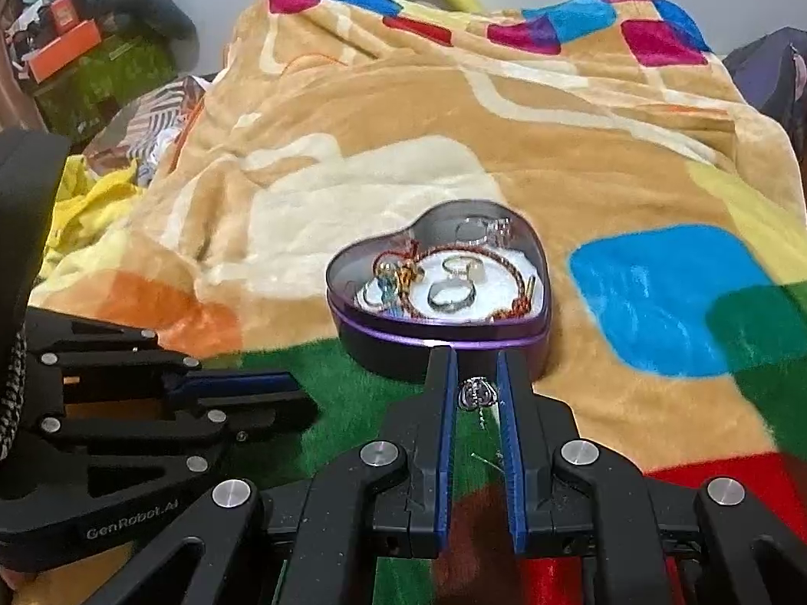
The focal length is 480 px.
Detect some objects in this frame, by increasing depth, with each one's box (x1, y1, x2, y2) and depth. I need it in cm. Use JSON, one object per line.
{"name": "beaded bracelet", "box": [398, 243, 535, 321], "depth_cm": 19.2}
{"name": "silver ring", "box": [427, 276, 477, 314], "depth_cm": 21.1}
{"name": "heart-shaped tin box", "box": [326, 200, 553, 382], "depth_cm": 21.7}
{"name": "yellow cloth", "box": [40, 156, 143, 279], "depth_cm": 47.3}

